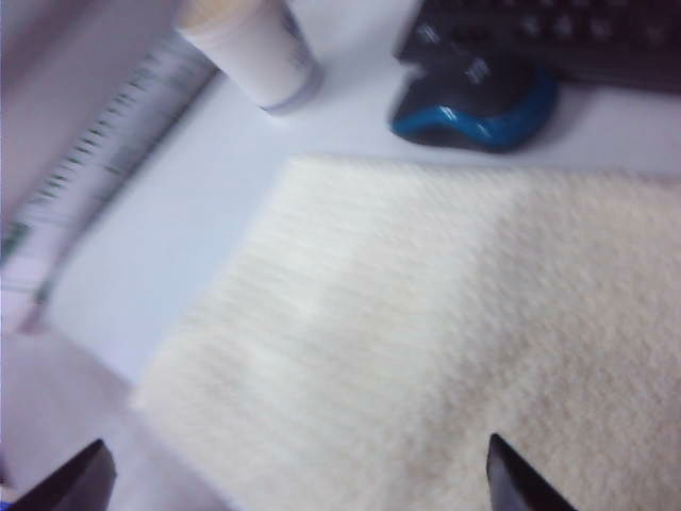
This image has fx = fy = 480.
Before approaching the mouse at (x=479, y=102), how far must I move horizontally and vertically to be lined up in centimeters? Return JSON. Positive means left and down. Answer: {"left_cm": -7.3, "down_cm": -1.7}
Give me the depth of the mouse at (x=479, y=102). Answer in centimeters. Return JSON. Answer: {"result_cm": 25.1}
